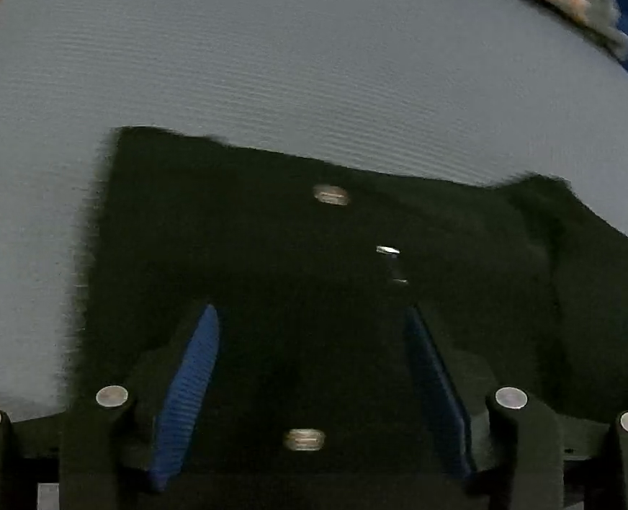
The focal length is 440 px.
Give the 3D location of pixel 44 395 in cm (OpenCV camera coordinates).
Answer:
(-12.6, 7.0, 17.5)

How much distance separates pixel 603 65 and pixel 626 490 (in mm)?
640

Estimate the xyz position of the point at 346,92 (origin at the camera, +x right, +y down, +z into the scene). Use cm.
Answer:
(2.3, -11.4, 29.7)

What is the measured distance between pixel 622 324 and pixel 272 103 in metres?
0.299

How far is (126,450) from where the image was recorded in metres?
0.070

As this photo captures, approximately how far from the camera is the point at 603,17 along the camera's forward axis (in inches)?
17.86

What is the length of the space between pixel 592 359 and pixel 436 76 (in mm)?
252

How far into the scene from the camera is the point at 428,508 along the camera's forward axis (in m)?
0.177

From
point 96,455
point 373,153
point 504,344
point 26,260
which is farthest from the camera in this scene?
point 373,153

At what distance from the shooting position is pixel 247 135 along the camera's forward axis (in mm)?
258

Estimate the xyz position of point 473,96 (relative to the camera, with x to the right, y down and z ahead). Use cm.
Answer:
(13.8, -13.2, 34.6)

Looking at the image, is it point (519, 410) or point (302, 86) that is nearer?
point (519, 410)

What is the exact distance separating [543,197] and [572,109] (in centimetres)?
20.1

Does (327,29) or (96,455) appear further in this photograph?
(327,29)

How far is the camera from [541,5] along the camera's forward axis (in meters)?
0.487

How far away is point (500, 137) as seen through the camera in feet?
1.108

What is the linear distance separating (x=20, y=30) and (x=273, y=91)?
18.9 cm

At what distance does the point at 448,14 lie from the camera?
1.273 ft

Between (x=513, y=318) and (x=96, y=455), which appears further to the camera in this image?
(x=513, y=318)

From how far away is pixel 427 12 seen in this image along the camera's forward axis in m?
0.377

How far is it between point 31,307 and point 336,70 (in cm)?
25.4

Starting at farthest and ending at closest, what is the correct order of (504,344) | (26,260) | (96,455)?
1. (504,344)
2. (26,260)
3. (96,455)

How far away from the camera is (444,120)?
0.320 m
